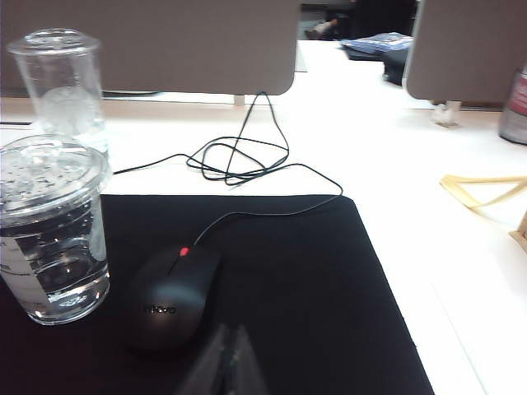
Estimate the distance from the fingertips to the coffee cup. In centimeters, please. 17.6 cm
